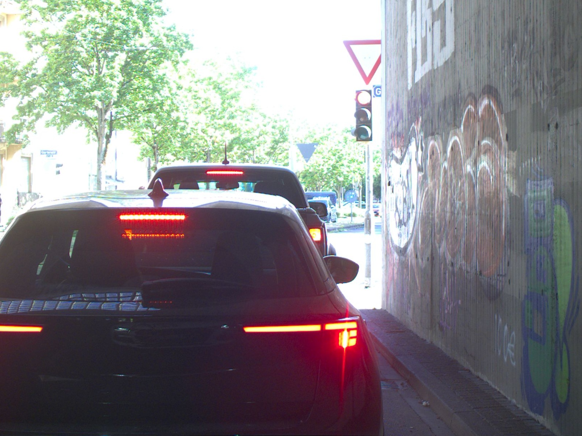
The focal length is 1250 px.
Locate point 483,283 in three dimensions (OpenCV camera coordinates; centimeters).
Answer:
(152, 51, 986)

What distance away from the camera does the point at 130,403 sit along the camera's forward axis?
425 centimetres

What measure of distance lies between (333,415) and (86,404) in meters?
0.87

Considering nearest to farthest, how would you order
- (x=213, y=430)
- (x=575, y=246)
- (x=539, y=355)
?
(x=213, y=430) → (x=575, y=246) → (x=539, y=355)

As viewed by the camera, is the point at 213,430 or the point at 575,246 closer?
the point at 213,430

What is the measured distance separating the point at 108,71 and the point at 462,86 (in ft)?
169

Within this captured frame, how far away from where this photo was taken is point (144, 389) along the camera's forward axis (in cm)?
430

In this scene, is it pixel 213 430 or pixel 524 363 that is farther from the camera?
pixel 524 363

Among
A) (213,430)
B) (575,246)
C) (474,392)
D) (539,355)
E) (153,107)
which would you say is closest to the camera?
(213,430)

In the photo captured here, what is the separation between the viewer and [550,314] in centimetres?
775

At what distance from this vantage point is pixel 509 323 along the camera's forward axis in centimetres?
893

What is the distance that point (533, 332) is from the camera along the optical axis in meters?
8.17

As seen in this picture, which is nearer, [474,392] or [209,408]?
[209,408]

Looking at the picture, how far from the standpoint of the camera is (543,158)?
790 centimetres

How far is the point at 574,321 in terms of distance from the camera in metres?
7.17

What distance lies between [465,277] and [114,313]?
673 centimetres

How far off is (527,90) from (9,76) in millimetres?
49859

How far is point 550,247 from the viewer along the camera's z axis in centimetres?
771

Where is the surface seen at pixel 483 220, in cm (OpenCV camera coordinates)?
(152, 2, 989)

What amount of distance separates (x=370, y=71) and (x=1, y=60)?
1780 inches

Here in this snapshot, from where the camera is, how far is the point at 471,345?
10.4 meters

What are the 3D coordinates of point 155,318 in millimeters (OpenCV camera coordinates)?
(-475, 348, 4346)

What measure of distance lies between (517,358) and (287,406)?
15.2 feet
